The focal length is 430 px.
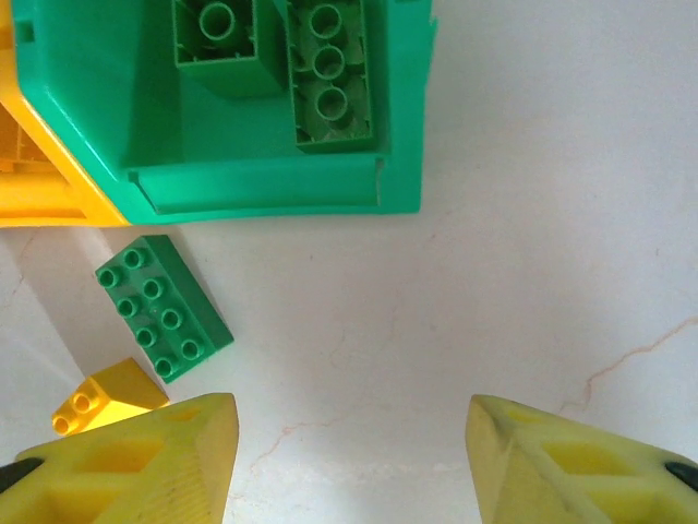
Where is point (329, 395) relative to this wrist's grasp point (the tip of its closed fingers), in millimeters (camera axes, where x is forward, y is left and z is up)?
(110, 9, -30)

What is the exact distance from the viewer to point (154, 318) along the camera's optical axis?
0.640 ft

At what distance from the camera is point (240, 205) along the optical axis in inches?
6.58

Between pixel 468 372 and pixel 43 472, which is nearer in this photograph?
pixel 43 472

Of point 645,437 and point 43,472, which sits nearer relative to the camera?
point 43,472

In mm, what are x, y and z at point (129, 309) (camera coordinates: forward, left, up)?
(195, 100, -22)

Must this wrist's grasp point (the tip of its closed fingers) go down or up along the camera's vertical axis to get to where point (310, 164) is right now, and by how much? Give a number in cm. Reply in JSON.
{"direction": "up", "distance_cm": 6.8}

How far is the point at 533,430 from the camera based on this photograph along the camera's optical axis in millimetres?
74

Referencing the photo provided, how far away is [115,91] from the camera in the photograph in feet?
0.508

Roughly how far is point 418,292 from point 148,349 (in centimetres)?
12.6

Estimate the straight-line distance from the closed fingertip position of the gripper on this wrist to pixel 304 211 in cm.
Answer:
9.1

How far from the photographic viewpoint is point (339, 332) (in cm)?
20.1

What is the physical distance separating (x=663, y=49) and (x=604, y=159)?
4.7 centimetres

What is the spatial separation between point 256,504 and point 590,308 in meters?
0.185

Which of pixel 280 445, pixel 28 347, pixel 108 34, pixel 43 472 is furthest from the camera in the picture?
pixel 28 347

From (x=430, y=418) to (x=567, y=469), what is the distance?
0.129 metres

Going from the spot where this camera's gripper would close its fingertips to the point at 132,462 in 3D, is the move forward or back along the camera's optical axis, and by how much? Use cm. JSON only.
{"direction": "back", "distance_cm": 2.0}

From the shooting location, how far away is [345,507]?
0.207 metres

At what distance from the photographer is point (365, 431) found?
20.3 centimetres

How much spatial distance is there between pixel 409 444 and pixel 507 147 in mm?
141

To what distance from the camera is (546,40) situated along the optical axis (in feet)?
0.580

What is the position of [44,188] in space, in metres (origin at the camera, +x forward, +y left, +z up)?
(0.170, 0.122, 0.030)

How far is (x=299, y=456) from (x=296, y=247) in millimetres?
103

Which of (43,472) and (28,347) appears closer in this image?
(43,472)

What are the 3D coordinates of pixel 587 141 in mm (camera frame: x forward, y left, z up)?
(177, -100, 50)

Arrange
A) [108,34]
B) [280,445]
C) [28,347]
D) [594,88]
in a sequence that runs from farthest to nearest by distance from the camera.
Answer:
[28,347], [280,445], [594,88], [108,34]

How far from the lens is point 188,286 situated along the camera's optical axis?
0.659ft
